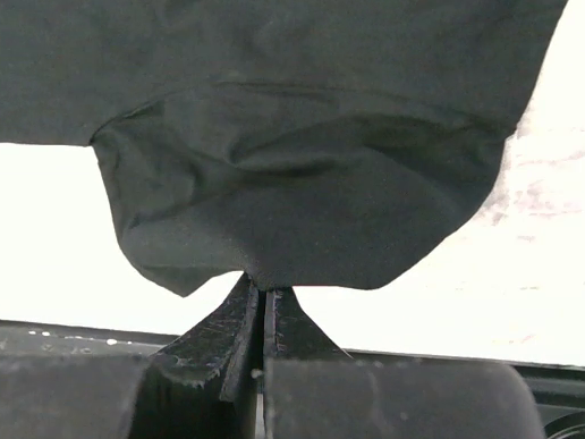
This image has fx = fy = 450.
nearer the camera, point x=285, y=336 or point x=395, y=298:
Point x=285, y=336.
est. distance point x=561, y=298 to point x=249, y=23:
21.3 centimeters.
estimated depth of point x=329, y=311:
26.2 centimeters.
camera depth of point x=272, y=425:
3.0 centimeters.
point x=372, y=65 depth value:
21.3 centimeters.
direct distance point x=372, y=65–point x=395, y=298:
12.6 centimeters.
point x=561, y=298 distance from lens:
23.4 centimeters.
